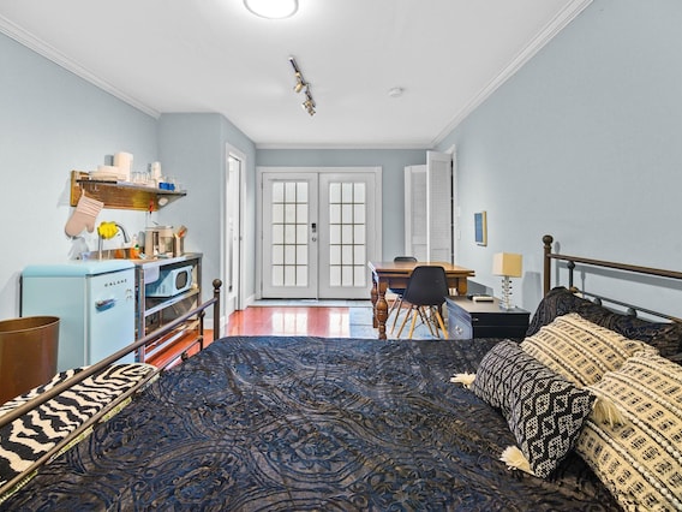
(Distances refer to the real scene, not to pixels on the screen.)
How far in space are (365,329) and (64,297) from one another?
2972 millimetres

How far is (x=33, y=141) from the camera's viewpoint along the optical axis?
2.88 m

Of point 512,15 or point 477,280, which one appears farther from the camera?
point 477,280

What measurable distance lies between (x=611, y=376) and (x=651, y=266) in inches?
32.9

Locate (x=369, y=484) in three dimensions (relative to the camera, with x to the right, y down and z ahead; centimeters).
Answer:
(7, 55, 95)

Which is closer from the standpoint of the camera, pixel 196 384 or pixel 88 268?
pixel 196 384

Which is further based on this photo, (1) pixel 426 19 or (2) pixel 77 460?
(1) pixel 426 19

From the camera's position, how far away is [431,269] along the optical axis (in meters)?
3.61

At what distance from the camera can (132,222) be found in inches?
166

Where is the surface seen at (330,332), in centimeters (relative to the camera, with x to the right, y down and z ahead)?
(-12, 88, 454)

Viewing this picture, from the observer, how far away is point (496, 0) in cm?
227

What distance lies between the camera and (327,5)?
2347 millimetres

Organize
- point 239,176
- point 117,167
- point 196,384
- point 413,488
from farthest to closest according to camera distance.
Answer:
1. point 239,176
2. point 117,167
3. point 196,384
4. point 413,488

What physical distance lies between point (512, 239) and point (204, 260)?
333cm

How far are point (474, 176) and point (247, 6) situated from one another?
279 centimetres

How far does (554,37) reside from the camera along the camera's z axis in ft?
8.30

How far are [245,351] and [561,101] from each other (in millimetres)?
2388

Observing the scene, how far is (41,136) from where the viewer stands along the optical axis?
296 cm

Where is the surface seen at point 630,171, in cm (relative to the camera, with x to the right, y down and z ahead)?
(136, -40, 184)

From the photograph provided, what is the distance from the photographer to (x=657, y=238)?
169cm

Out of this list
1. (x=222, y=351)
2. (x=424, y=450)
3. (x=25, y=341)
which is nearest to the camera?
(x=424, y=450)

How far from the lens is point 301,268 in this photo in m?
6.44

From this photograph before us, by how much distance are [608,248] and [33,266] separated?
3627 mm
